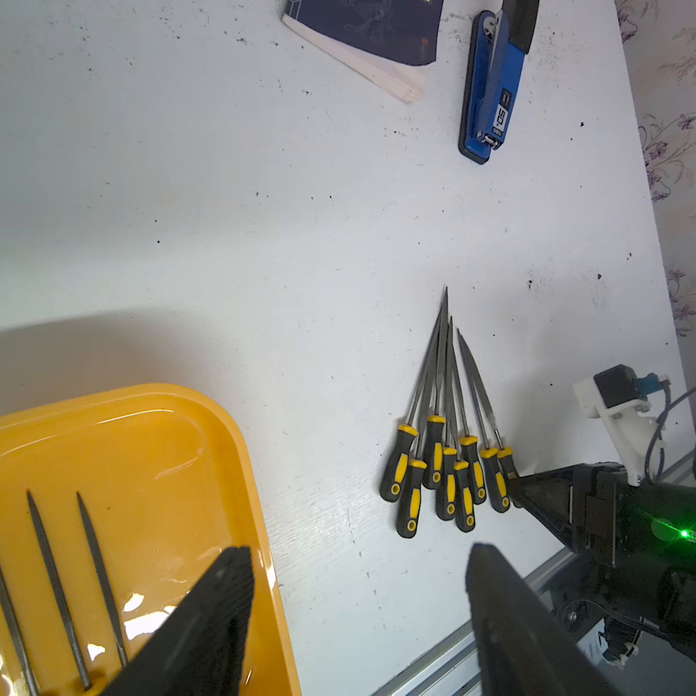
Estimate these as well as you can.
Input: Tell me the gap between the fingertips and the blade seen at <464, 349>.
Output: Approximately 31.4 cm
